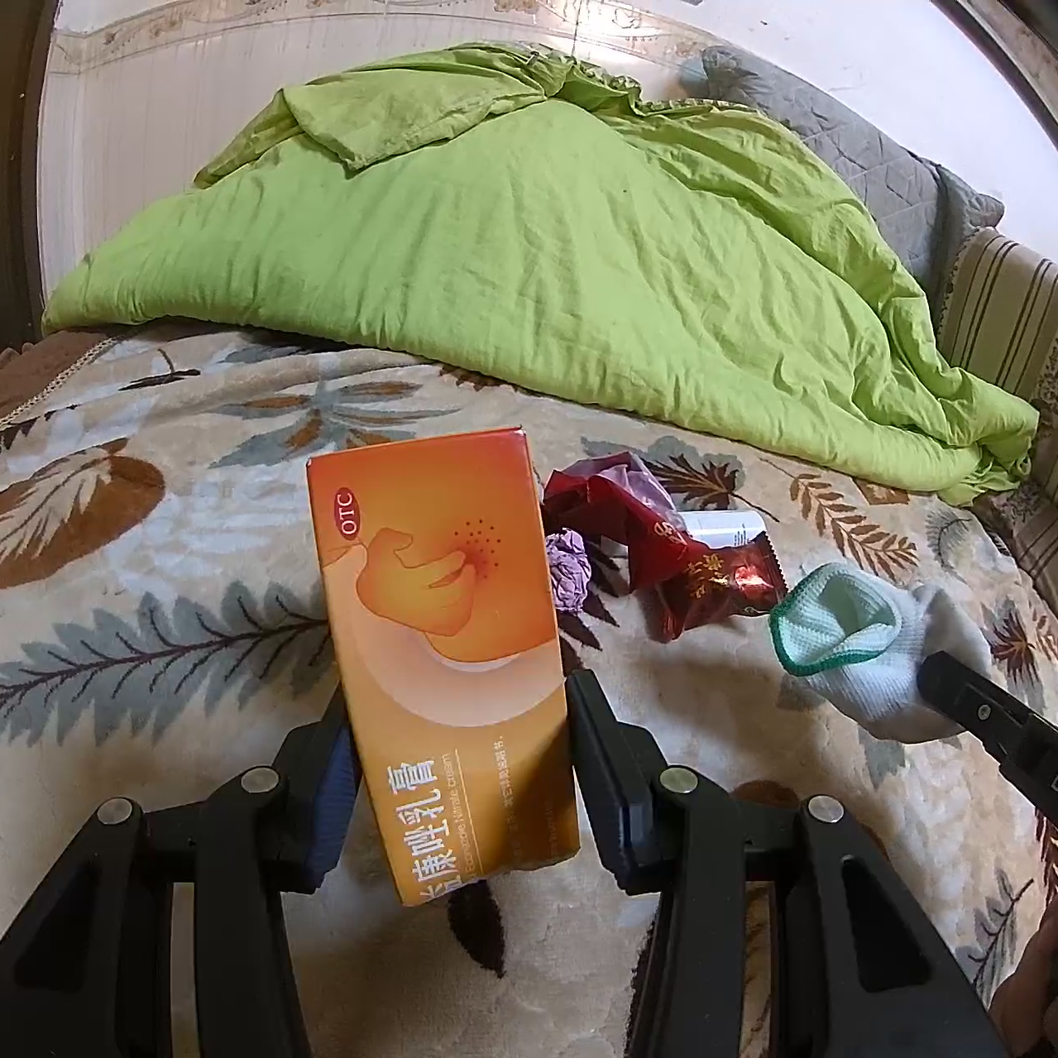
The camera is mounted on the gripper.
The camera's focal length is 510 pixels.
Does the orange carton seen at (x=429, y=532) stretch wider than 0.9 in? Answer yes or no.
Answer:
yes
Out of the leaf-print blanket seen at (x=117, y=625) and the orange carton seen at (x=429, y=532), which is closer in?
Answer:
The orange carton is closer to the camera.
